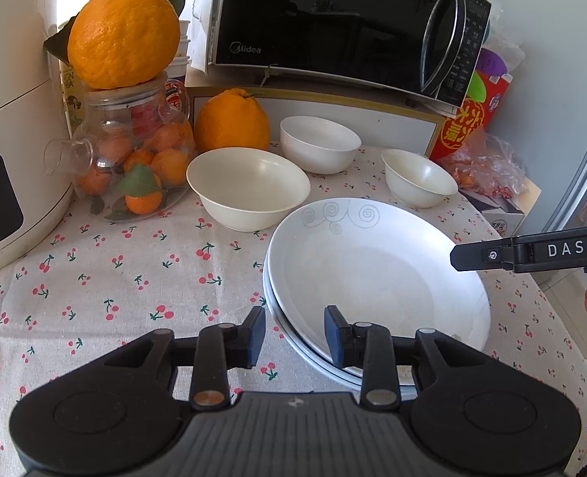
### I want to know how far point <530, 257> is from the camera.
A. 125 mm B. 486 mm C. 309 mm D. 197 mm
A

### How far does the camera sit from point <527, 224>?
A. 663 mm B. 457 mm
A

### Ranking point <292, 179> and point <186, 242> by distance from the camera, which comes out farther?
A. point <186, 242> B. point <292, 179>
B

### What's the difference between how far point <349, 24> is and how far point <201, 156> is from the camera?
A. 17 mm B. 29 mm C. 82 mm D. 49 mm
D

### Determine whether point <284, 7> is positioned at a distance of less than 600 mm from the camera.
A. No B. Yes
B

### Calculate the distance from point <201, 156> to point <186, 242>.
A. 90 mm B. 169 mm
A

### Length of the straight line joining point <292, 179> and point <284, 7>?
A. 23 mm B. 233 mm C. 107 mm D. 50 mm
B

